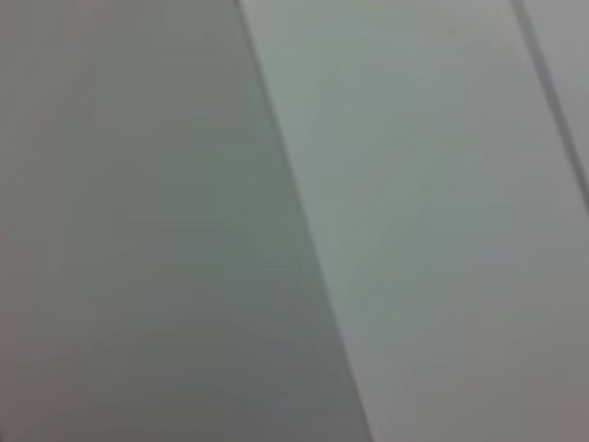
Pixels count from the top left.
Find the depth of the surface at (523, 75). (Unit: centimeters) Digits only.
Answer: 48.0
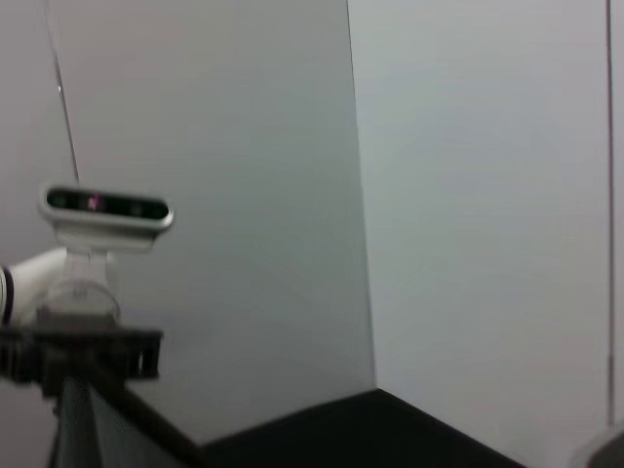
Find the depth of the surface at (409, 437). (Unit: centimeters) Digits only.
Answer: 82.4
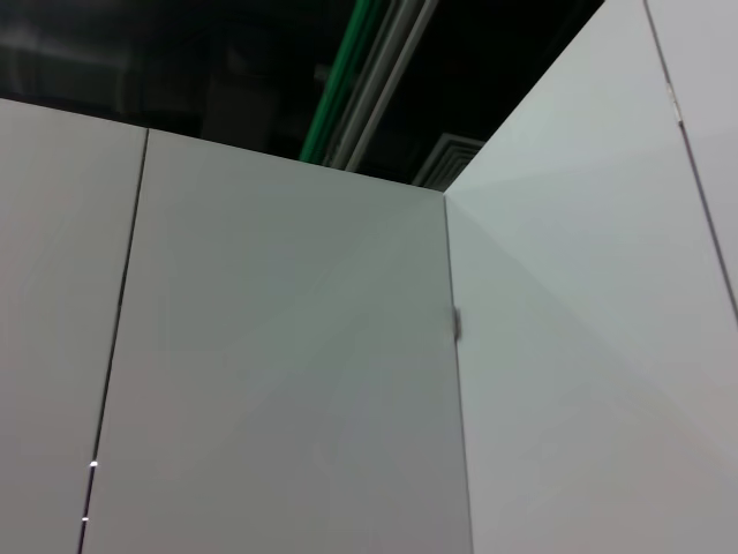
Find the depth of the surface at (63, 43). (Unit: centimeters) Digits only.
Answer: 238.5
